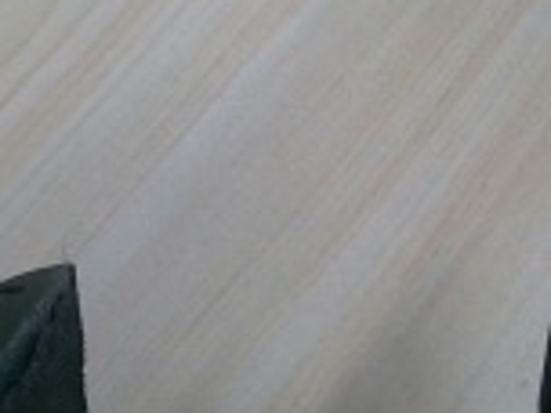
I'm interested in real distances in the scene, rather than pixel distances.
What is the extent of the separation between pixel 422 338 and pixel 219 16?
8.0cm

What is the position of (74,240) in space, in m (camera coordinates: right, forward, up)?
(-0.036, 0.140, -0.006)

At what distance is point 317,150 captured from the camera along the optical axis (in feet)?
0.508

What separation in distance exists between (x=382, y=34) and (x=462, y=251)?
52mm

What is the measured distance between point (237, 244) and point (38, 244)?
0.036 m

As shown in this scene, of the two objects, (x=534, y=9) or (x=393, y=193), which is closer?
(x=393, y=193)

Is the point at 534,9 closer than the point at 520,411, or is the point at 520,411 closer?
the point at 520,411

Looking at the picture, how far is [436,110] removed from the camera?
162 millimetres

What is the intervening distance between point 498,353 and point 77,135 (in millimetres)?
88

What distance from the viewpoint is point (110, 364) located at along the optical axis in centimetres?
13.0

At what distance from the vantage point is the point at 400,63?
0.548 ft

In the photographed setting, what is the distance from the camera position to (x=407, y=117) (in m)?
0.161

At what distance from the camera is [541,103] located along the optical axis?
6.52 inches

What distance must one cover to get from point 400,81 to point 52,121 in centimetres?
7.0

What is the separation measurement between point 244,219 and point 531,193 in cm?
5.6

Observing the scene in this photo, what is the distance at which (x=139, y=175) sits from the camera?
5.83 inches

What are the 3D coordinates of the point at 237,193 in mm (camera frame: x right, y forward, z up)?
(-7, 148, 2)

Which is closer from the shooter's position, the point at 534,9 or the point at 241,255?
the point at 241,255

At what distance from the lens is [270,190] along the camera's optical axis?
149 mm

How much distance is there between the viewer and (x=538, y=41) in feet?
0.569

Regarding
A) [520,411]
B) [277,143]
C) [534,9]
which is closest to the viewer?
[520,411]

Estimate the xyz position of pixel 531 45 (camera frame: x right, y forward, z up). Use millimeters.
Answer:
(54, 173, 34)

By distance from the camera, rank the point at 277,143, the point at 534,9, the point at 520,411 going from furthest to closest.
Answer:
the point at 534,9
the point at 277,143
the point at 520,411
